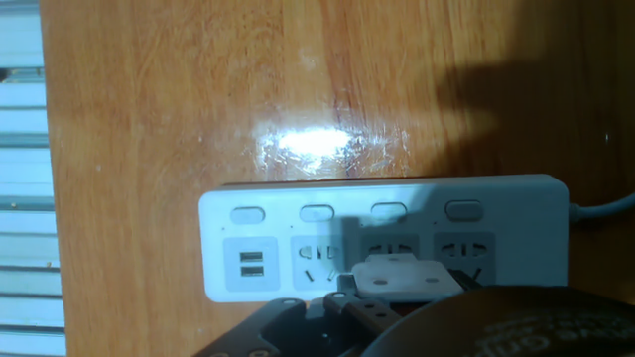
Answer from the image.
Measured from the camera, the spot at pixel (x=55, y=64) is 30.5 centimeters away.
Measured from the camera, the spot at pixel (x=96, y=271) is 31.9 centimeters away.
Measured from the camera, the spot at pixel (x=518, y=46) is 27.3 centimeters away.
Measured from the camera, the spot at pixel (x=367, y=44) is 28.2 centimeters away.
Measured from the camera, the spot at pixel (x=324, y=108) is 28.9 centimeters away.
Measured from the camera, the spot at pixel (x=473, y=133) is 28.1 centimeters away.
